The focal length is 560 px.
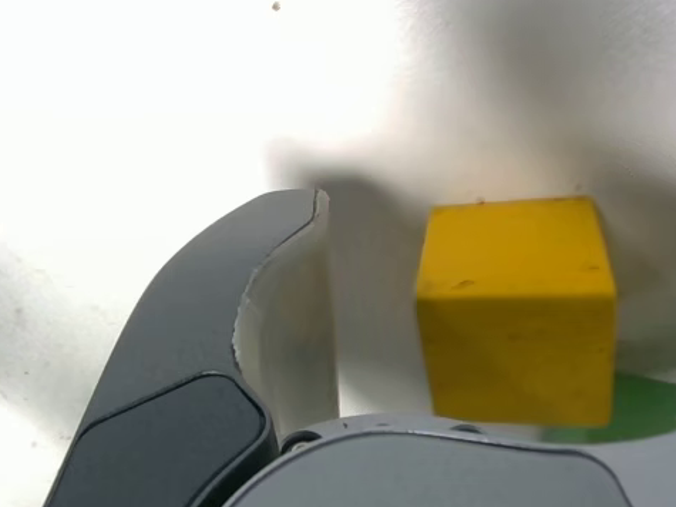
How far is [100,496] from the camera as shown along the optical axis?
2.41 inches

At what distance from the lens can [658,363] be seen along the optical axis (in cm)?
16.5

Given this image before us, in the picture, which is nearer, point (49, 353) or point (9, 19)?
point (9, 19)

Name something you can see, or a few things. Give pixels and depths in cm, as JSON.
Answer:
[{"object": "green cube", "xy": [632, 403], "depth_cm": 16.3}, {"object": "yellow cube", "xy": [518, 311], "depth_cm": 11.9}]

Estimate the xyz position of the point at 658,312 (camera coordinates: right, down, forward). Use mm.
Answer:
(88, 16, 155)

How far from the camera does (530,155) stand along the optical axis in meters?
0.139

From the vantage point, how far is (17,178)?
0.600ft

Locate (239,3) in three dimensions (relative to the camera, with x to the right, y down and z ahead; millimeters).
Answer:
(-24, -61, 134)

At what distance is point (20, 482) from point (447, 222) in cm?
30.8

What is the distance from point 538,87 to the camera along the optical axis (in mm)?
129

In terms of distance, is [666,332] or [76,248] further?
[76,248]

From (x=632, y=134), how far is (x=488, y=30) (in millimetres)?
42

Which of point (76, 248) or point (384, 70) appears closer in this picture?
point (384, 70)

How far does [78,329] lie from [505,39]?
0.190 meters

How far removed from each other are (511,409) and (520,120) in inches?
2.72

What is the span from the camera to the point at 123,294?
0.203 metres

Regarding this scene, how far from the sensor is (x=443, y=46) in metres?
0.129

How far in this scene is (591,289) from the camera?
11.4 cm
